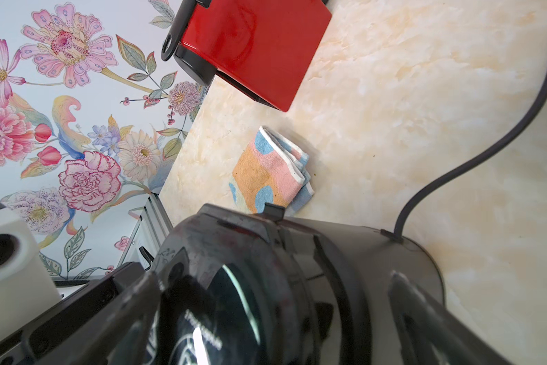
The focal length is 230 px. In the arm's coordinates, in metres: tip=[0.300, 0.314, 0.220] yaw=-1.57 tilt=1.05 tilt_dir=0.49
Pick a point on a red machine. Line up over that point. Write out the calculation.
Red machine: pixel (258, 35)
Going straight down, the gripper lands at: (275, 288)
Offset right in the picture ≈ -0.110 m
Offset up in the picture ≈ 0.298 m
Picture right, in the arm's axes = (cos(yaw), sin(yaw)) = (cos(-1.57), sin(-1.57)) = (0.001, -1.000)
Picture up, in the arm's axes = (-sin(yaw), cos(yaw)) = (1.000, 0.001)
Move = offset right * picture right + offset up * picture up = -0.110 * (0.001, -1.000) + 0.298 * (1.000, 0.001) = (0.298, 0.110) m
Target = tip + move = (0.300, 0.314) + (0.298, 0.110) = (0.598, 0.424) m
Distance to move = sqrt(0.298^2 + 0.110^2) = 0.318 m
Lined up before the move (within 0.02 m)? 0.318 >= 0.02, so no
